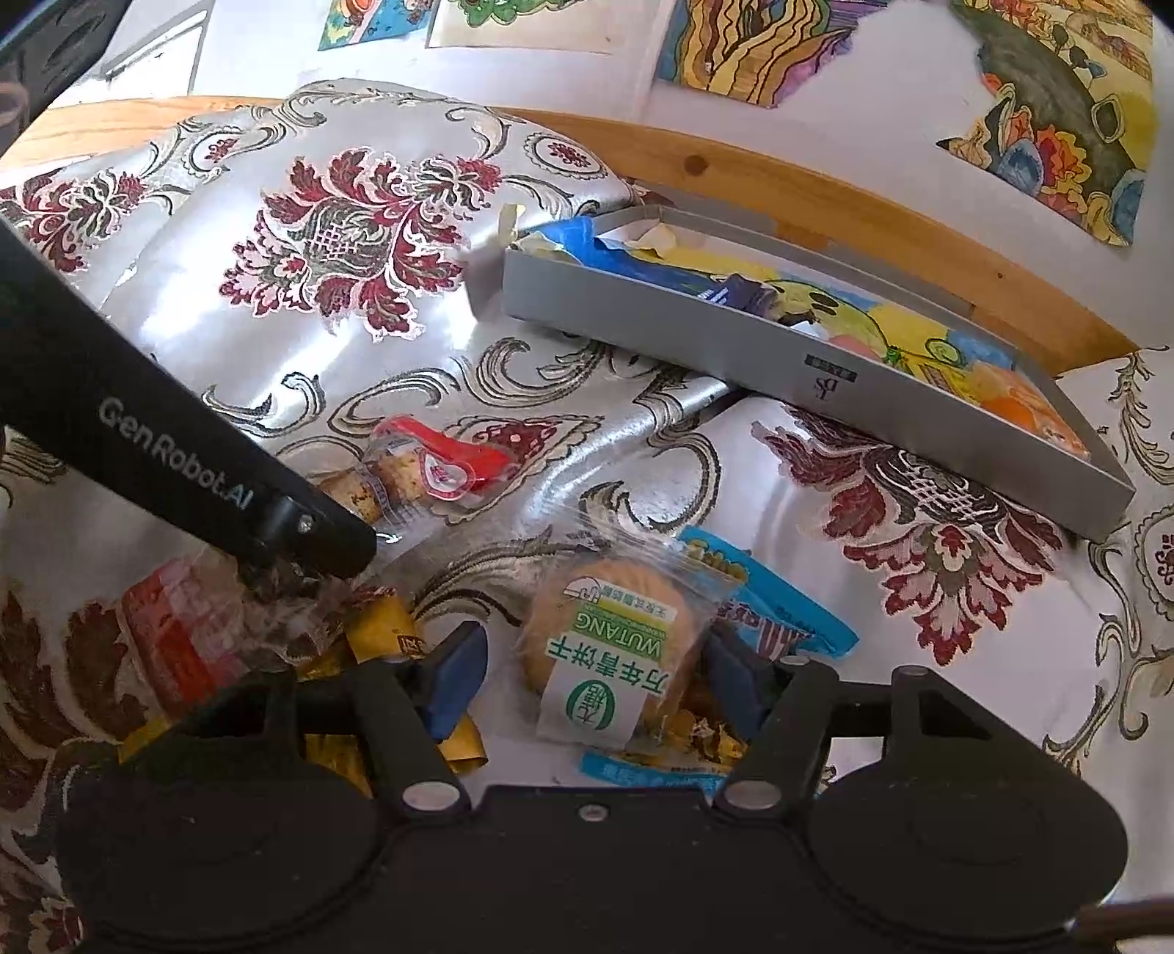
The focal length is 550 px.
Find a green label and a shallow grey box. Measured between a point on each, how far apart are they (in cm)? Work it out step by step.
Green label: at (601, 624), depth ~ 14.0 cm
Shallow grey box: at (743, 349), depth ~ 22.9 cm
Offset across the image ~ 11.8 cm
Depth offset = 22.9 - 14.0 = 8.9 cm
Total distance = sqrt(offset across the image**2 + depth offset**2) = sqrt(11.8**2 + 8.9**2) = 14.8 cm
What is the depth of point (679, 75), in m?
0.420
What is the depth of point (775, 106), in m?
0.405
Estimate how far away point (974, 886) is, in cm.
3.4
